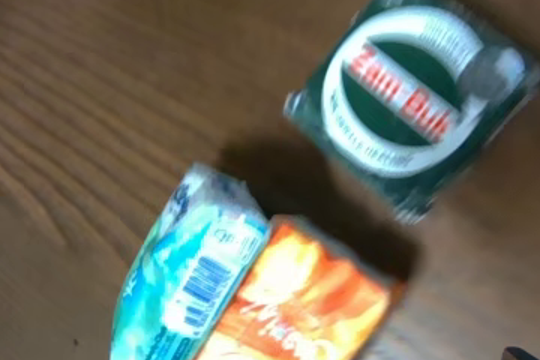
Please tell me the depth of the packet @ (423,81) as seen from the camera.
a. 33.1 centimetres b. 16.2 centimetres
b
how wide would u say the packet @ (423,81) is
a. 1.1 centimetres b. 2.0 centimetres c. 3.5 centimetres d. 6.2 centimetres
d
